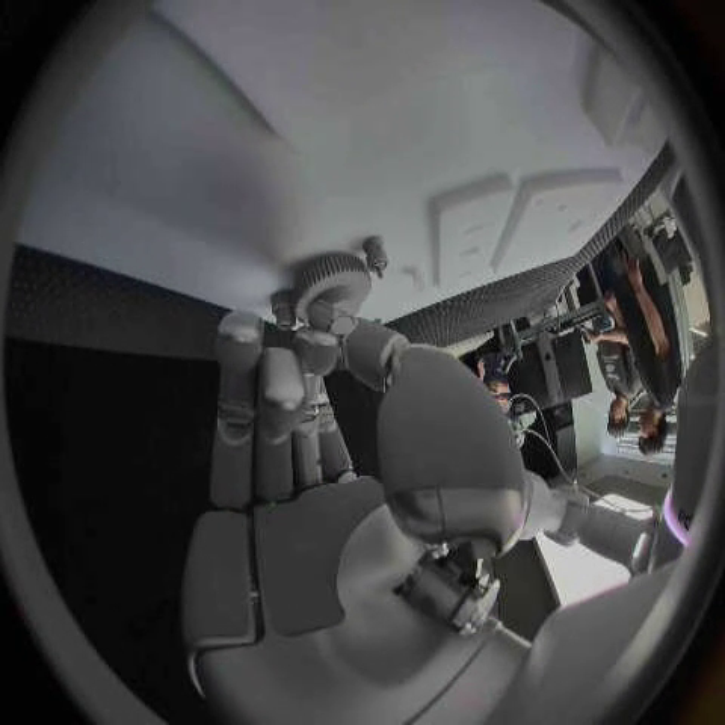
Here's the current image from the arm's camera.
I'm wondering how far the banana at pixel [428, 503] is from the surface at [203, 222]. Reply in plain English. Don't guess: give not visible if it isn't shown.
not visible

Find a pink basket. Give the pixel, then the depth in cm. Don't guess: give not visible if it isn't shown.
not visible

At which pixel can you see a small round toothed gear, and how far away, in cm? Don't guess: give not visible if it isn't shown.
[331, 280], 12.2 centimetres

